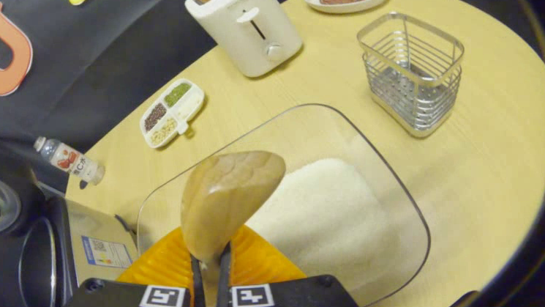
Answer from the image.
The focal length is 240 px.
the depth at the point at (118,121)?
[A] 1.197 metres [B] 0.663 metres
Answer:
[B]
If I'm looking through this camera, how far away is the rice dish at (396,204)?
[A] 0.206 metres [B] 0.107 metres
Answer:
[A]
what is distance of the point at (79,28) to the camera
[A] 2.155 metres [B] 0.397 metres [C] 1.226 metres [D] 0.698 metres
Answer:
[B]
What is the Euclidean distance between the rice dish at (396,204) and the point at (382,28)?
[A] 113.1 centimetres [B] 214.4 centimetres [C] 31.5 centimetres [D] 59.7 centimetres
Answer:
[C]
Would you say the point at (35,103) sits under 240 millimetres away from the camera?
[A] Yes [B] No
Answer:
[B]
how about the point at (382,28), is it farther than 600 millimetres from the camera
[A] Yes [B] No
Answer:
[B]
